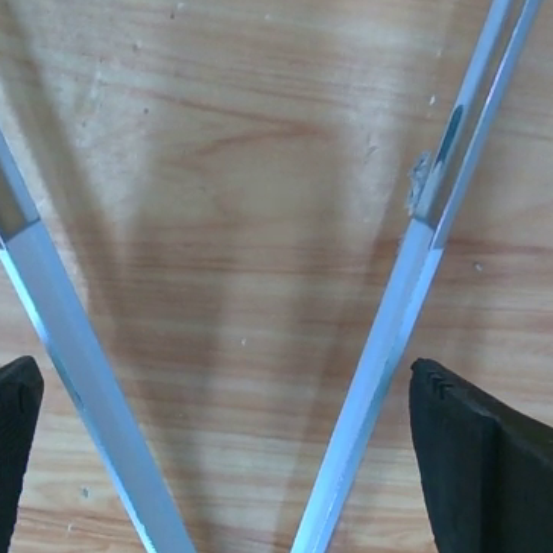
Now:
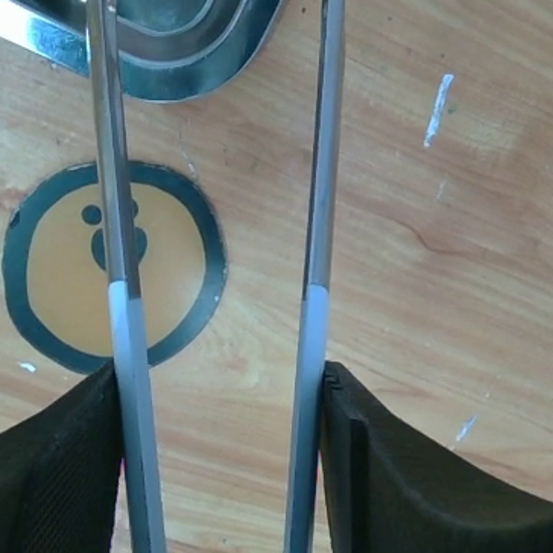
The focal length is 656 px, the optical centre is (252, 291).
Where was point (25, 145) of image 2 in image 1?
out of view
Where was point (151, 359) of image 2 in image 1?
out of view
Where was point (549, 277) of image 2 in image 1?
out of view
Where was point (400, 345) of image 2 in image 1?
[219, 36]
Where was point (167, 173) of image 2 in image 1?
out of view
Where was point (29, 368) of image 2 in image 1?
out of view
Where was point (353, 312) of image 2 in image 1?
out of view
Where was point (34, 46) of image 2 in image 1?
out of view
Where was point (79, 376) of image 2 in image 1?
out of view
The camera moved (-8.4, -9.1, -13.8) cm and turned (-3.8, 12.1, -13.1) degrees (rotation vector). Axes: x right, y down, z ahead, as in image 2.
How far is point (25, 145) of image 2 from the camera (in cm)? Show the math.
Same point in image 1: out of view, so can't triangulate
Depth ≈ 22.9 cm
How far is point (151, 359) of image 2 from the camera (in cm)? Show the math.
Same point in image 1: out of view, so can't triangulate
Depth ≈ 26.8 cm
